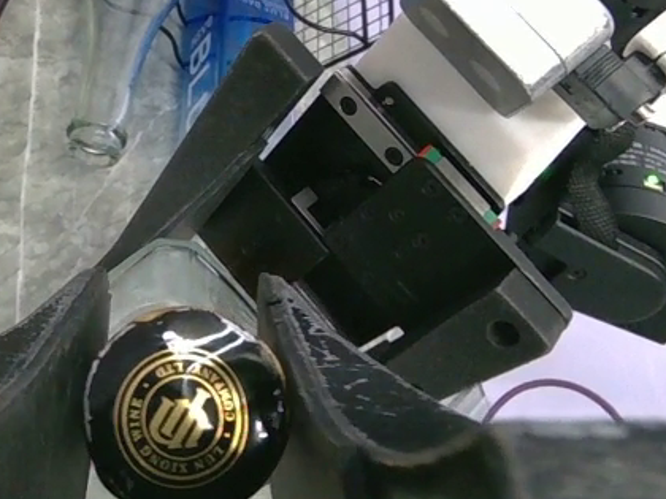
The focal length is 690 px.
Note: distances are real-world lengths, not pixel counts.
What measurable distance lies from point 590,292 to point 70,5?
0.338 metres

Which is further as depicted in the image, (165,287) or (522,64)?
(165,287)

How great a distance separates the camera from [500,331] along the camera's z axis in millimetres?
195

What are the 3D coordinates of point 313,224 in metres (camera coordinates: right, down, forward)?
(-0.007, -0.008, 0.226)

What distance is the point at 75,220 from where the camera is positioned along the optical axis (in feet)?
1.237

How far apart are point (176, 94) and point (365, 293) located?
0.300 meters

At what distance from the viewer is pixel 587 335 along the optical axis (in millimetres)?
740

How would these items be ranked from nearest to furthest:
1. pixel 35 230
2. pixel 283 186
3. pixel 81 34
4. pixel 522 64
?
pixel 522 64
pixel 283 186
pixel 35 230
pixel 81 34

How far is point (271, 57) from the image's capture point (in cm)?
18.5

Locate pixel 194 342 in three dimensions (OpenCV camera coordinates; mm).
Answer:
(-20, 13, 97)

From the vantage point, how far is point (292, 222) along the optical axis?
225 millimetres

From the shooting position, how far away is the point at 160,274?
0.185 metres

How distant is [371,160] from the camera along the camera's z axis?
0.210 meters

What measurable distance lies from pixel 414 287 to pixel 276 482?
0.119m

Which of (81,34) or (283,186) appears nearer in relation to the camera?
(283,186)

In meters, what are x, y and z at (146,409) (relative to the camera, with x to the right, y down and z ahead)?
(-0.026, 0.022, 0.093)

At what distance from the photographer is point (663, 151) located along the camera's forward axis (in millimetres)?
291

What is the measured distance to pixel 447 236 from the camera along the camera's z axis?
201 millimetres

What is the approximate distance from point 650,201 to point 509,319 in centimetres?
11.1

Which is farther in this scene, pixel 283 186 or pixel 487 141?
pixel 283 186

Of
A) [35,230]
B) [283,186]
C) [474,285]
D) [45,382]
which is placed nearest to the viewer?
[45,382]

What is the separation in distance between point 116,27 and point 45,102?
6.2 centimetres
